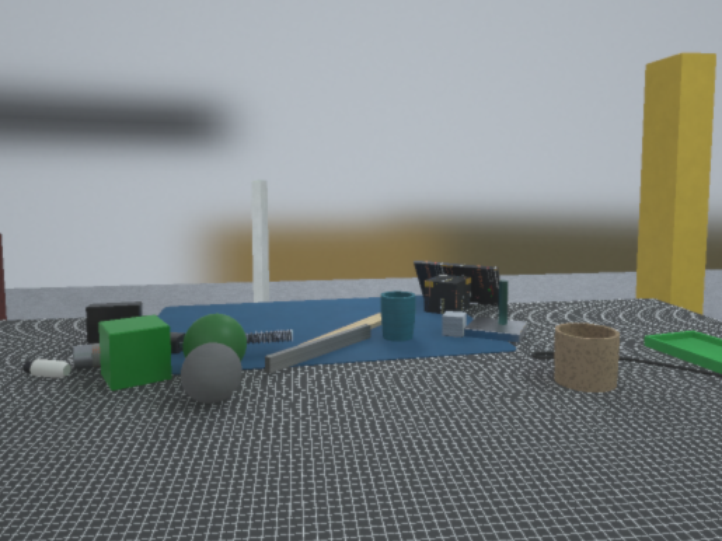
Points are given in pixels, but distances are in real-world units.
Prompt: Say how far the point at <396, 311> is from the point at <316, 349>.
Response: Roughly 119 mm.

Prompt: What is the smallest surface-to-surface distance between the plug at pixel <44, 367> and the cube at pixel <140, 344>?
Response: Roughly 33 mm.

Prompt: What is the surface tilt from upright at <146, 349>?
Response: Roughly 0°.

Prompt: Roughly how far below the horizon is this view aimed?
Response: Roughly 10°.

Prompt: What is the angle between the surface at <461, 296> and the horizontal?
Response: Roughly 90°.

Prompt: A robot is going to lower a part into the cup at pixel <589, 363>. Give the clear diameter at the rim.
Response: Roughly 57 mm.

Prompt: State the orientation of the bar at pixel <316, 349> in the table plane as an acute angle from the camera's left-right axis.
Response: Roughly 50°.

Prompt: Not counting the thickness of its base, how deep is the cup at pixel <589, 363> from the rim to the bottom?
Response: Roughly 46 mm.

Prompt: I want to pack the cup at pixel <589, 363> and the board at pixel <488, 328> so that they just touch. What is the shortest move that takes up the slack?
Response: Roughly 108 mm.

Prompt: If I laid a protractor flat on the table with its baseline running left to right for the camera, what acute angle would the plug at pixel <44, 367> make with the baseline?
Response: Roughly 14°.

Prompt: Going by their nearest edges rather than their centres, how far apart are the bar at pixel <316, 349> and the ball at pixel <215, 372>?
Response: Roughly 56 mm.

